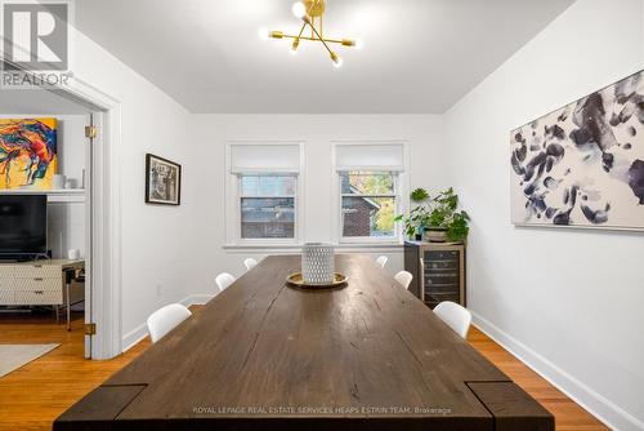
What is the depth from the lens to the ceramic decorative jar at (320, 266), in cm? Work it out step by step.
Opposite edges: (318, 242), (318, 285)
Physical span across the line of sight: about 22.1 cm
Apparent span = 285 - 242 = 43 px
Focal length: about 310 px
Depth = focal length * physical span / apparent span = 310 * 22.1 / 43 = 159.3 cm
